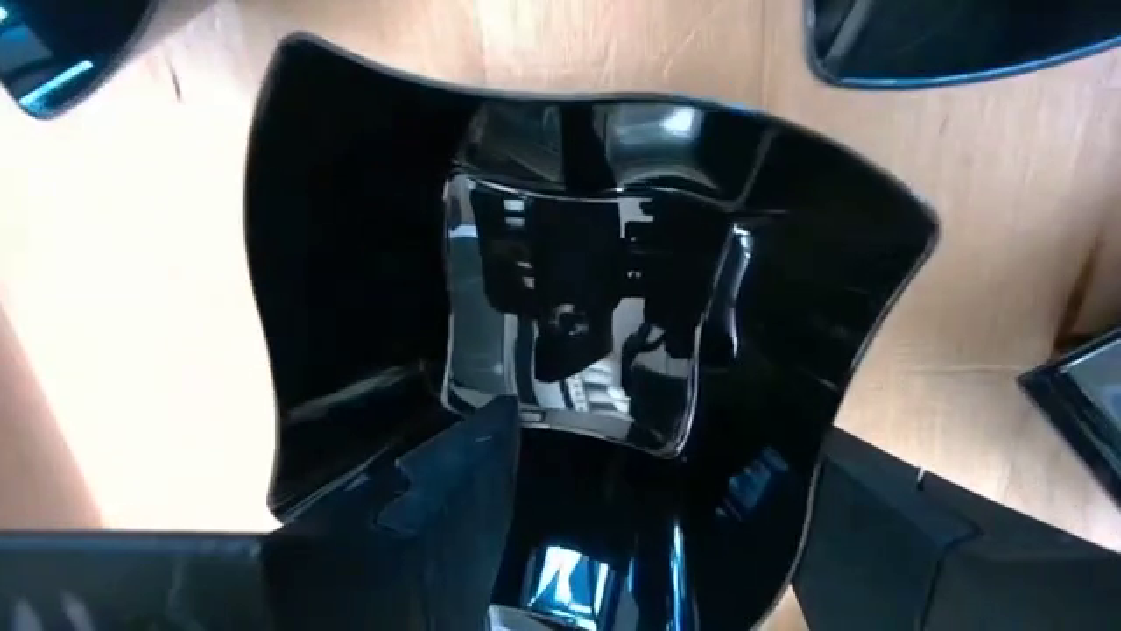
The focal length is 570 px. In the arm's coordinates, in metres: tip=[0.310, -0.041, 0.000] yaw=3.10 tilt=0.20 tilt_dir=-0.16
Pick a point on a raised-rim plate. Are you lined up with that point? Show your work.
Raised-rim plate: pixel (578, 342)
Where the gripper would land: (624, 391)
Error right in the picture ≈ -0.010 m
Error up in the picture ≈ 0.011 m
Picture right, in the arm's axes = (cos(yaw), sin(yaw)) = (cos(3.10), sin(3.10)) = (-0.999, 0.042)
Picture up, in the arm's axes = (-sin(yaw), cos(yaw)) = (-0.042, -0.999)
Move = error right × picture right + error up × picture up = -0.010 × (-0.999, 0.042) + 0.011 × (-0.042, -0.999) = (0.010, -0.011) m
Target = tip + move = (0.310, -0.041) + (0.010, -0.011) = (0.320, -0.052) m
Length of the move = √(0.010² + (-0.011)²) = 0.015 m
Lined up (within 0.02 m)? 0.015 < 0.02, so yes
